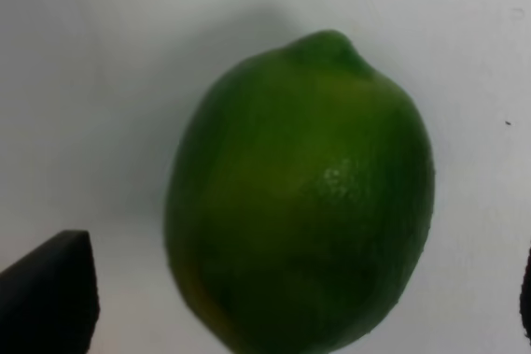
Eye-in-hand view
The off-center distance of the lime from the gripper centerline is 0.3 centimetres to the left.
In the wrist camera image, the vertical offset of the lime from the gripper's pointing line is 1.7 centimetres up.
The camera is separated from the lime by 11.7 centimetres.
